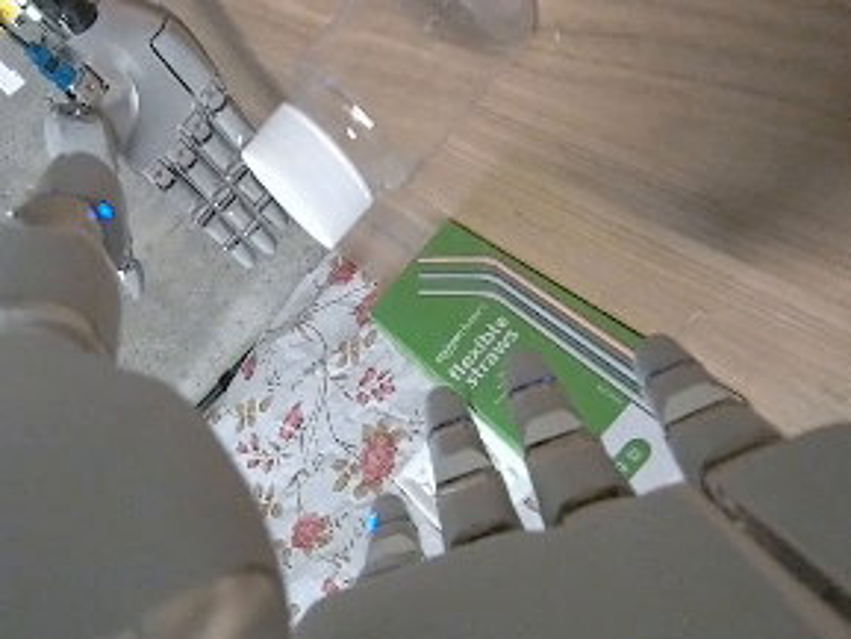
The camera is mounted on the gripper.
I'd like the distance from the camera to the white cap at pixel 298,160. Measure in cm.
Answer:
Around 17.9 centimetres.
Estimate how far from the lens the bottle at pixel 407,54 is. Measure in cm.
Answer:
Around 17.6 centimetres.
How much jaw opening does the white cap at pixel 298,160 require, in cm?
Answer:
Around 2.1 centimetres.
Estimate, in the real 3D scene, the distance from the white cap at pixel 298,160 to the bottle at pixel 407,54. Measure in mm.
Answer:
Around 39 millimetres.
